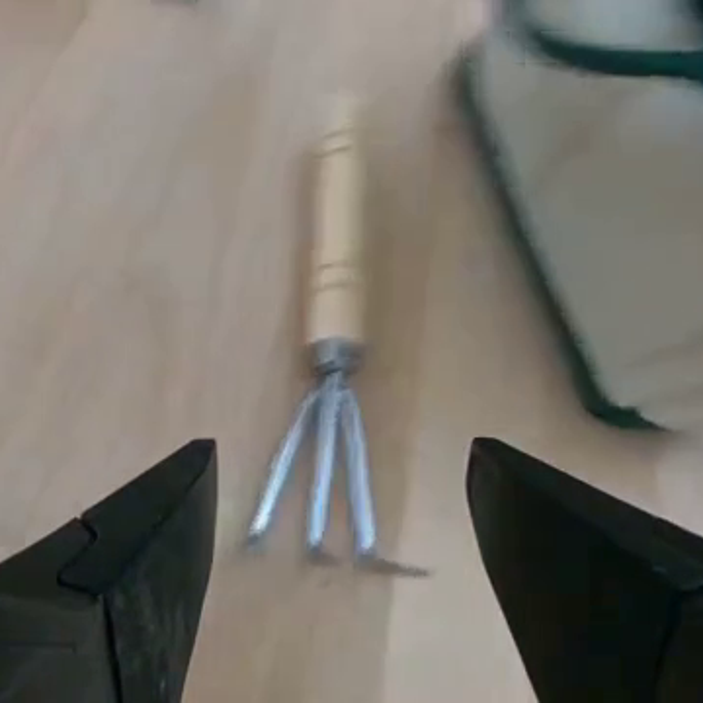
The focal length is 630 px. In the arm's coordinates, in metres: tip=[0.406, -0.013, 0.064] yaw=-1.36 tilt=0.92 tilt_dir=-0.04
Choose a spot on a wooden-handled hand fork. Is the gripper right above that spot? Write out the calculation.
Wooden-handled hand fork: at (330, 293)
Where the gripper would land: (243, 545)
Gap right in the picture ≈ 0.022 m
Gap up in the picture ≈ 0.076 m
Picture right, in the arm's axes = (cos(yaw), sin(yaw)) = (cos(-1.36), sin(-1.36)) = (0.209, -0.978)
Picture up, in the arm's axes = (-sin(yaw), cos(yaw)) = (0.978, 0.209)
Move = gap right × picture right + gap up × picture up = 0.022 × (0.209, -0.978) + 0.076 × (0.978, 0.209) = (0.079, -0.006) m
New position = tip + move = (0.406, -0.013) + (0.079, -0.006) = (0.485, -0.019) m
Distance to move = √(0.079² + (-0.006)²) = 0.079 m
Lined up (within 0.02 m)? 0.079 ≥ 0.02, so no
